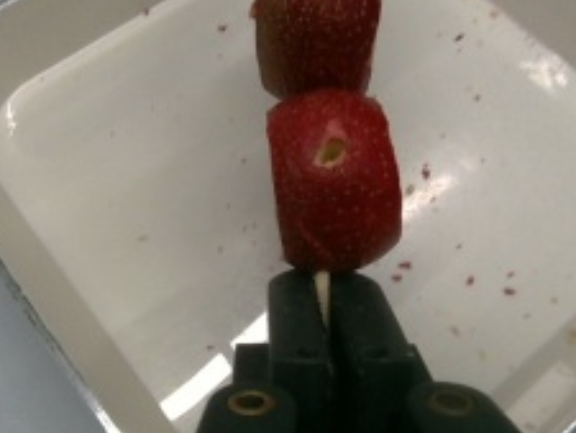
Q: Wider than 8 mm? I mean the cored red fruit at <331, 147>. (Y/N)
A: Y
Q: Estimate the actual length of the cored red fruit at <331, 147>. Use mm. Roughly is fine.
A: 29 mm
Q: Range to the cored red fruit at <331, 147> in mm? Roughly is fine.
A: 85 mm
